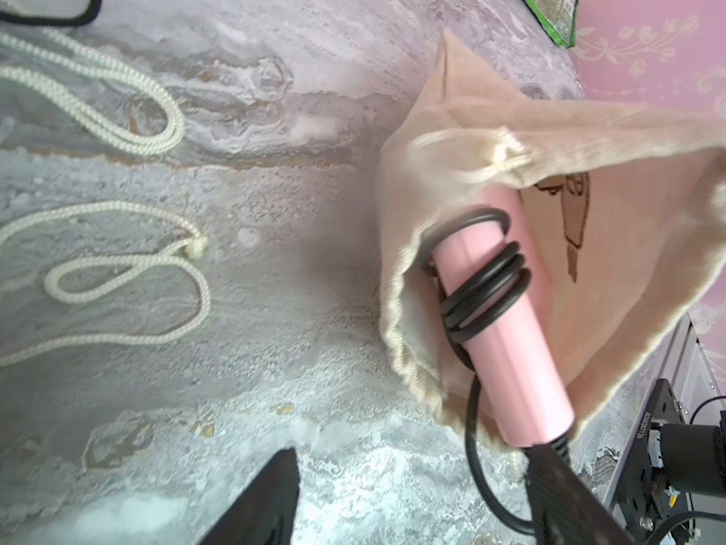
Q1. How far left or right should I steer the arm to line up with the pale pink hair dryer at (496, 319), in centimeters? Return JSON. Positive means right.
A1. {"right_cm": 3.0}

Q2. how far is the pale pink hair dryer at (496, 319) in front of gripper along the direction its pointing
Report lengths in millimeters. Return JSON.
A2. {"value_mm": 50}

